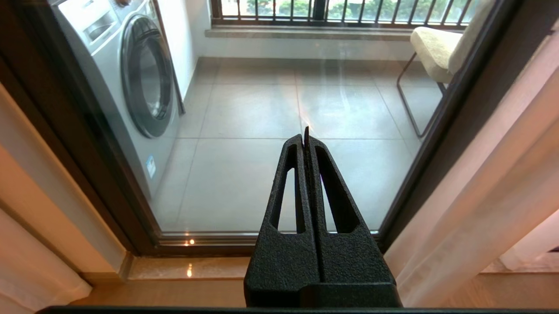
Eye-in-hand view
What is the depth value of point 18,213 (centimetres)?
70.4

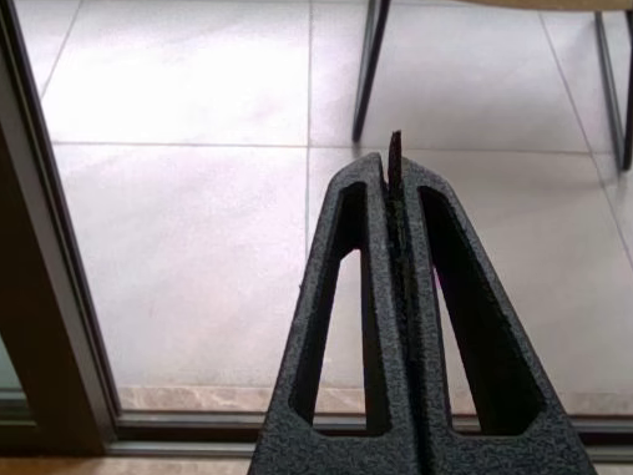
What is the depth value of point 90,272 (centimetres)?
147.9

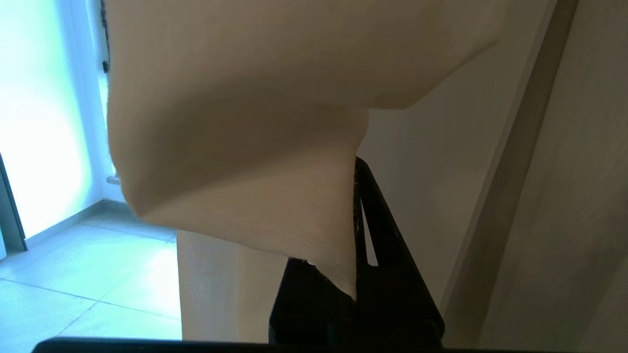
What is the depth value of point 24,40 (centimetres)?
177.2

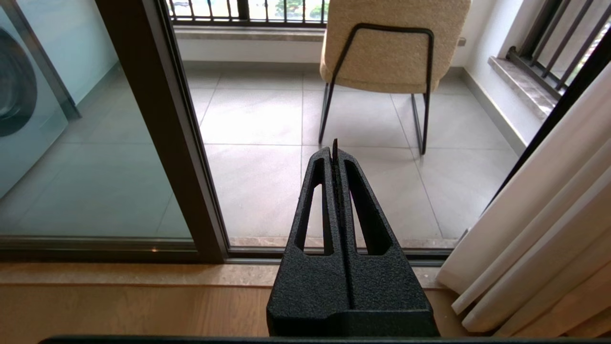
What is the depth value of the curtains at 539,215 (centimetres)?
68.0

